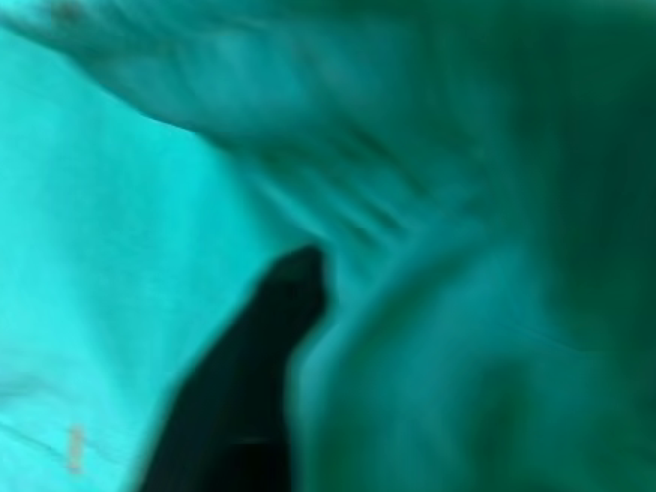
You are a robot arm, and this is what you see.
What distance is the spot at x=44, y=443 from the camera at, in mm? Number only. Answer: 131
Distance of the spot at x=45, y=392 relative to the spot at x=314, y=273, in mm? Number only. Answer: 87
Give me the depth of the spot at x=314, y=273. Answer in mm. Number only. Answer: 74
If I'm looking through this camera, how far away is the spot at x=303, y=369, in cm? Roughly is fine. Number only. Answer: 7
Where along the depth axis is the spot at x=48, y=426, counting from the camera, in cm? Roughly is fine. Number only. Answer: 13
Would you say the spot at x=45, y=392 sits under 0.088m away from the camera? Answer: no
